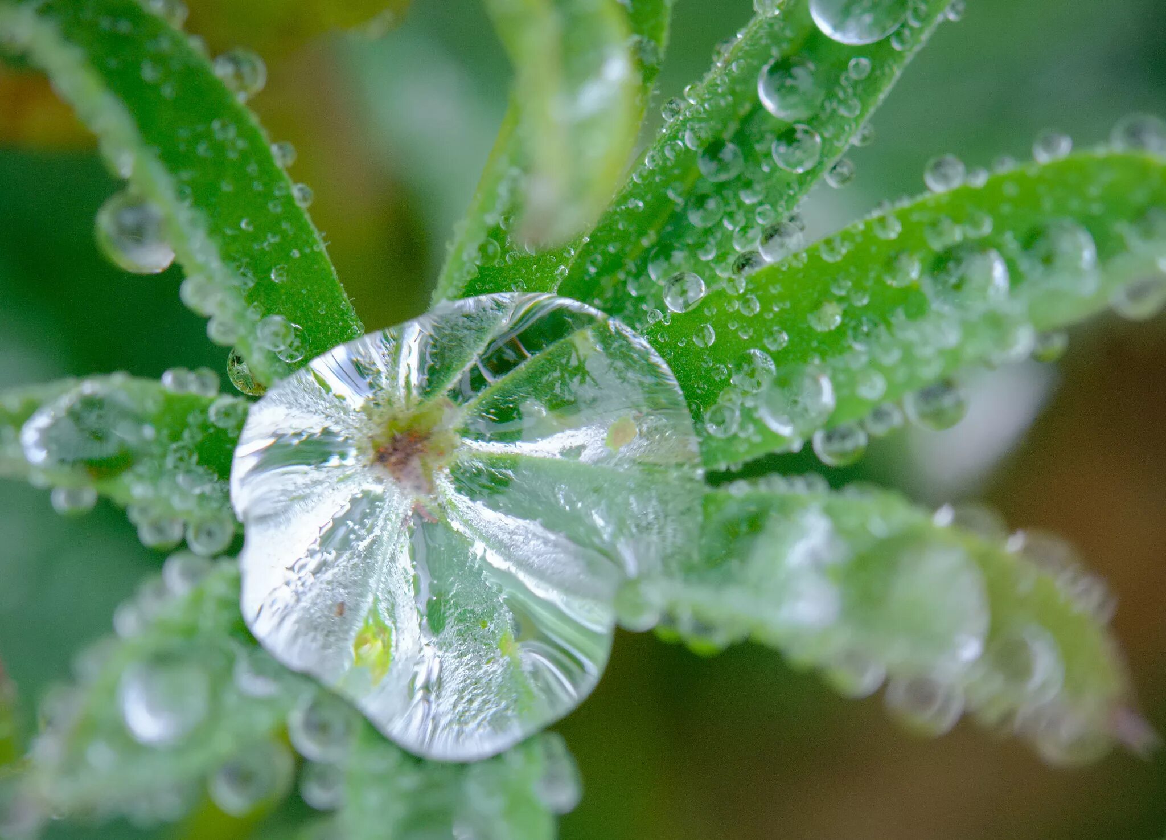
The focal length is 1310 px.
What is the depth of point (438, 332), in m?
0.032
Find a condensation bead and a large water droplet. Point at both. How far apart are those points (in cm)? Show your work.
Condensation bead: at (163, 700), depth ≈ 2.7 cm
Large water droplet: at (462, 515), depth ≈ 3.1 cm
Difference across the image ≈ 0.7 cm
Depth difference = 3.1 - 2.7 = 0.4 cm
Distance = √(difference across the image² + depth difference²) = √(0.7² + 0.4²) = 0.8 cm
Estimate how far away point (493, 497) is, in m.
0.032
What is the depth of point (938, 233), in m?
0.030
